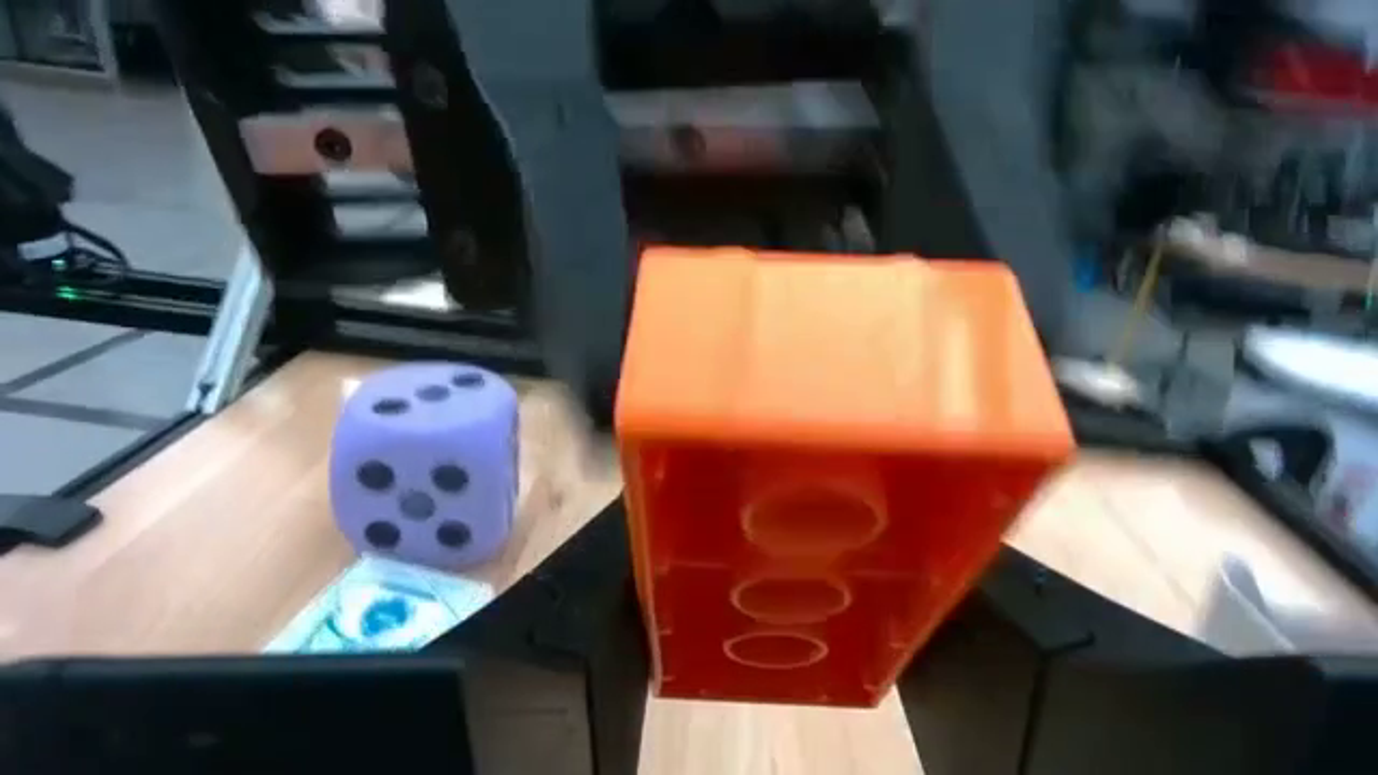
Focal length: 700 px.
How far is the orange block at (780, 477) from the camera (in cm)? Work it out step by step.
Physical size ≈ 3.2 cm
Edges: (625, 471), (1036, 487)
Size in the image = √((1036 - 625)² + (487 - 471)²) = 411 px
Depth = focal length · physical size / size in the image = 700 · 3.2 / 411 = 5.5 cm
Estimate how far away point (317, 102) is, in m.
0.120
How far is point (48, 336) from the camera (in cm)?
52.2
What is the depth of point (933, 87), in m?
0.094
